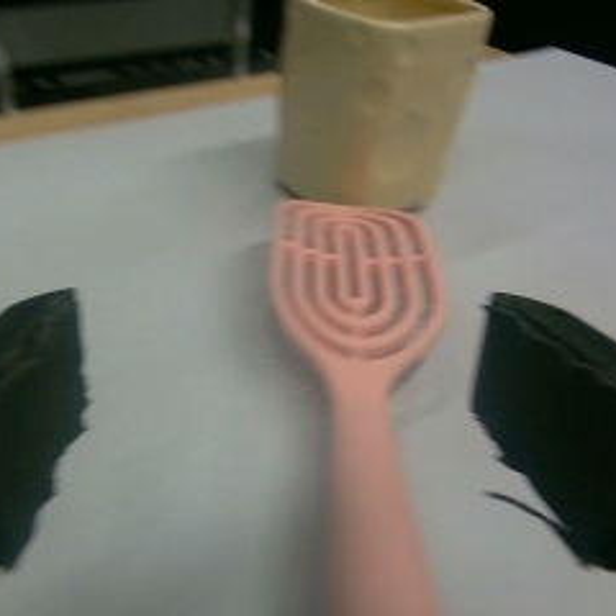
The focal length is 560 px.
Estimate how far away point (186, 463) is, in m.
0.205
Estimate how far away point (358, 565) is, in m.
0.148
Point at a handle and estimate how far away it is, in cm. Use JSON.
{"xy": [381, 581], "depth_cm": 14.3}
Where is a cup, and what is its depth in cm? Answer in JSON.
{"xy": [381, 57], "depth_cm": 25.6}
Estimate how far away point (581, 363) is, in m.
0.074
